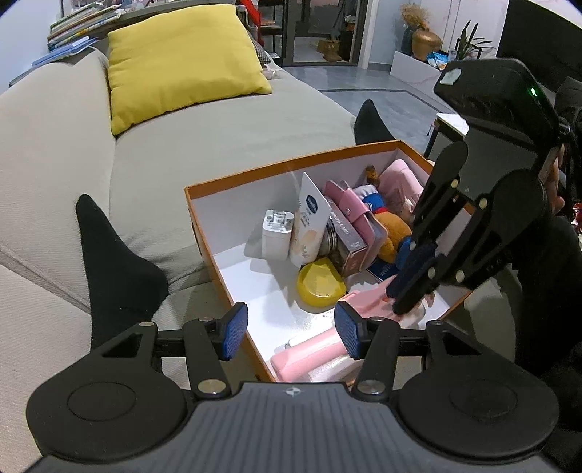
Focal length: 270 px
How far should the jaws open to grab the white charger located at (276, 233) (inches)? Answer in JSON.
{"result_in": 1.2}
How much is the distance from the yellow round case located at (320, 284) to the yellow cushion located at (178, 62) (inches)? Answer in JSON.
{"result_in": 26.2}
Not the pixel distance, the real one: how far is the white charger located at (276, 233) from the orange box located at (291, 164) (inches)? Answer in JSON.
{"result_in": 3.0}
